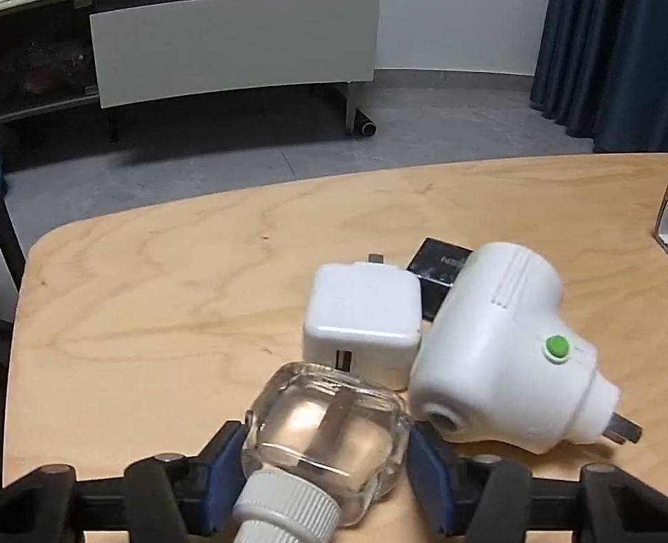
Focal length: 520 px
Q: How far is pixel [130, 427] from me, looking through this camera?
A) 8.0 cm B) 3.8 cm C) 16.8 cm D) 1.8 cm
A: C
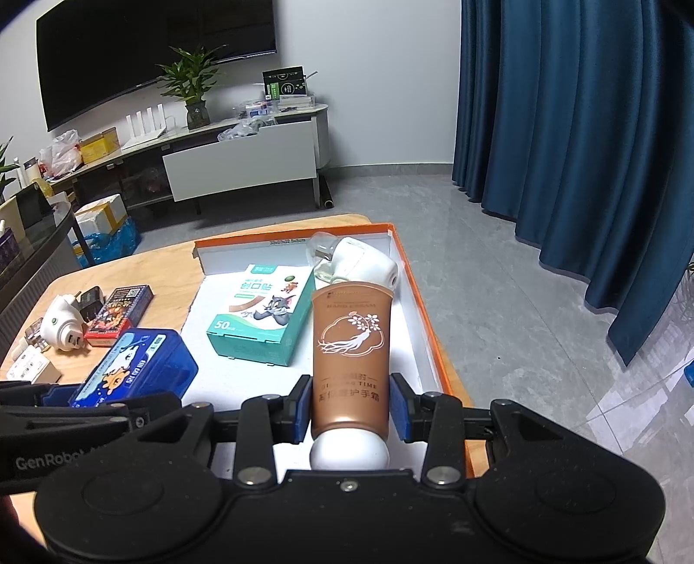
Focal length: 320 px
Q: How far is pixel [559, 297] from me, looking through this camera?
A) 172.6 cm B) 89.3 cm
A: B
